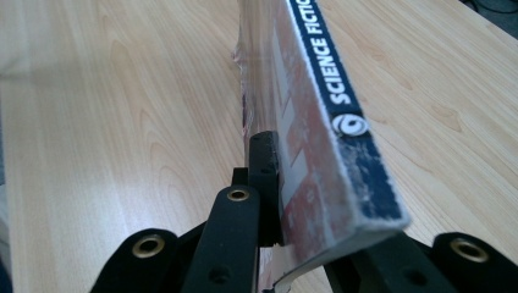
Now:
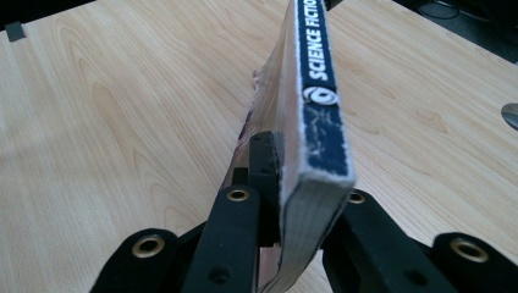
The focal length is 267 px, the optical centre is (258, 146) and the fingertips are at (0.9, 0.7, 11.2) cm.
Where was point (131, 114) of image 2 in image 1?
[143, 74]
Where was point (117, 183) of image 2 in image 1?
[122, 138]
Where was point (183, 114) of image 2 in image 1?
[193, 79]
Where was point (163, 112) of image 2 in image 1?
[173, 76]
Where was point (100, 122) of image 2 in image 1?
[114, 79]
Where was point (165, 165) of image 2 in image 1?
[168, 127]
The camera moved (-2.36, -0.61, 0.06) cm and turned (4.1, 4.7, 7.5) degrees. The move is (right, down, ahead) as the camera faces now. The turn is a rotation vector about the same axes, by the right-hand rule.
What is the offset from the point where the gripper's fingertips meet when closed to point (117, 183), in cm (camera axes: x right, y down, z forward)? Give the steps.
Same point in image 1: (122, 138)
Lens distortion: small
Corrected for the turn = (122, 138) rotated by (-4.1, -4.7, -7.5) degrees = (94, 177)
Disparity in x = 94 − 117 = -23 px
Pixels from centre = 94 − 258 = -164 px
Depth = (focal length × move right − pixels from centre × move ahead) / disparity = (267 × (-2.36) − (-164) × 0.06) / (-23) = (-630.12 − (-9.84)) / (-23) = -620.28 / (-23) = 27.0 cm
Right of the camera ≈ -14.4 cm
Down from the camera ≈ 3.8 cm
From the fingertips = (right, down, depth) − fingertips = (-14.4, 3.8, 27.0) − (0.9, 0.7, 11.2) = (-15.3, 3.1, 15.8) cm
Between the fingers? no
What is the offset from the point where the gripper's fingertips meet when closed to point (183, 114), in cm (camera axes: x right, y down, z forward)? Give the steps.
Same point in image 1: (193, 79)
Lens distortion: small
Corrected for the turn = (193, 79) rotated by (-4.1, -4.7, -7.5) degrees = (163, 108)
Disparity in x = 163 − 183 = -20 px
Pixels from centre = 163 − 258 = -95 px
Depth = (focal length × move right − pixels from centre × move ahead) / disparity = (267 × (-2.36) − (-95) × 0.06) / (-20) = (-630.12 − (-5.7)) / (-20) = -624.42 / (-20) = 31.2 cm
Right of the camera = (x − centre x) × depth / focal length = (183 − 258) × 31.2 / 267 = -8.8 cm
Down from the camera = (y − centre y) × depth / focal length = (114 − 146) × 31.2 / 267 = -3.7 cm
From the fingertips = (right, down, depth) − fingertips = (-8.8, -3.7, 31.2) − (0.9, 0.7, 11.2) = (-9.7, -4.4, 20.0) cm
Between the fingers? no
